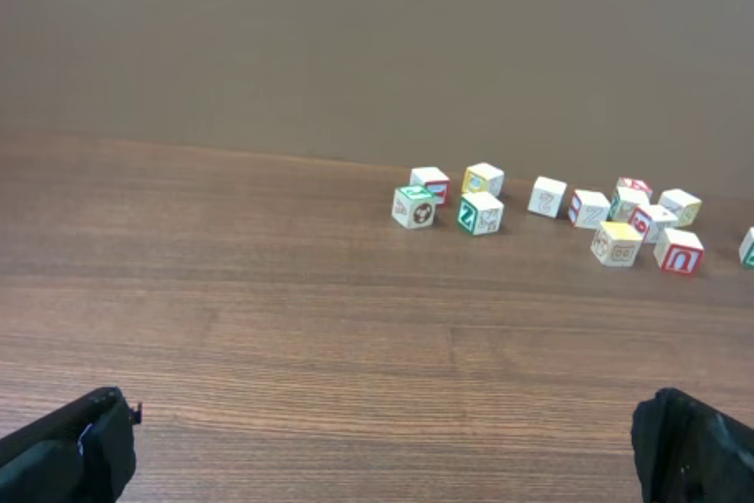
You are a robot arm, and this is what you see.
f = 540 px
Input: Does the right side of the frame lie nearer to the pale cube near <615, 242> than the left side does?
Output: Yes
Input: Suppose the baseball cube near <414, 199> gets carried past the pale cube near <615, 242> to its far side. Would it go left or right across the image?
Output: Right
